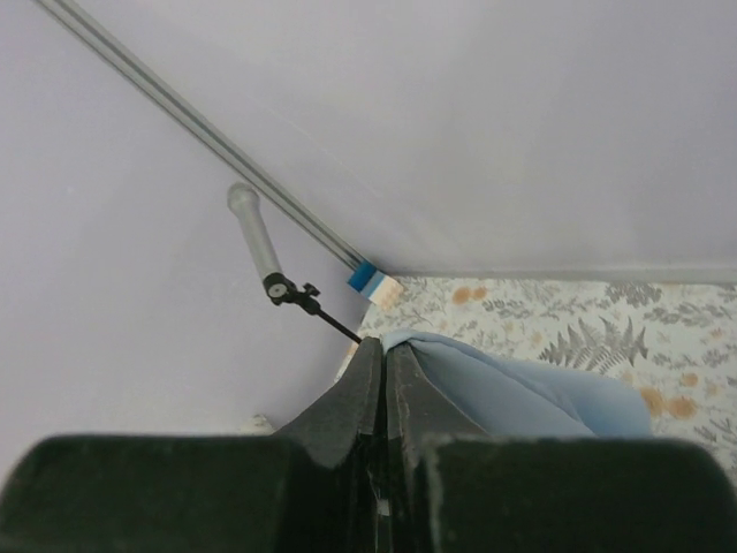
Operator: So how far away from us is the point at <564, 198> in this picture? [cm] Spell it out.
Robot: sixty-six centimetres
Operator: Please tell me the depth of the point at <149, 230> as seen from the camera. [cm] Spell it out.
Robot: eighty-four centimetres
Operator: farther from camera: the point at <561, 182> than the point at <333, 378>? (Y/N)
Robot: N
